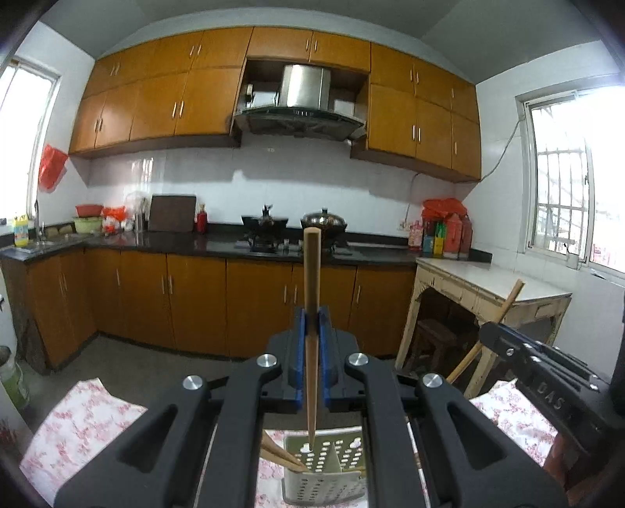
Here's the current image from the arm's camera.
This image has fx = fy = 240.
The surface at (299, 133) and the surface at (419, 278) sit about 133 centimetres from each other.
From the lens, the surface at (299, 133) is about 166 centimetres away.
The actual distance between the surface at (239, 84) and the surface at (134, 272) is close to 141 centimetres.
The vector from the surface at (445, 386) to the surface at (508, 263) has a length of 193 centimetres.
